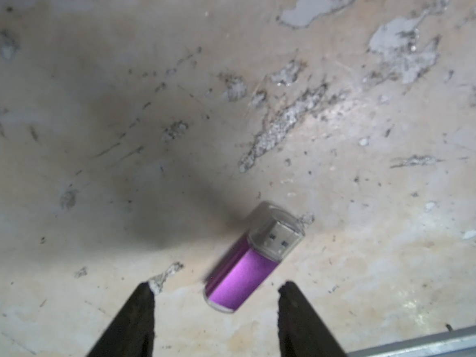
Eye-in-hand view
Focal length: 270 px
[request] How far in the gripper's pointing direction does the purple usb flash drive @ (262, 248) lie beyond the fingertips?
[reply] 1.6 centimeters
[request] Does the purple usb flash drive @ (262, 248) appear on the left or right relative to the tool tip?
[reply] right
